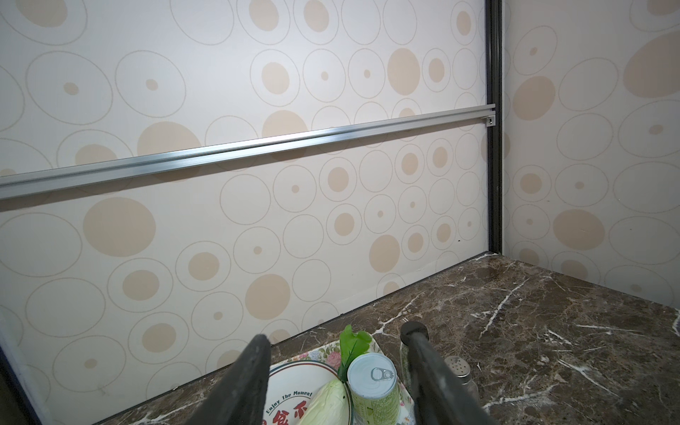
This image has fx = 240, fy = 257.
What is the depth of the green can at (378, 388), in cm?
34.2
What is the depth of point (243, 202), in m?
0.521
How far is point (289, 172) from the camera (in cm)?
55.1
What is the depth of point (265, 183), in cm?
53.3
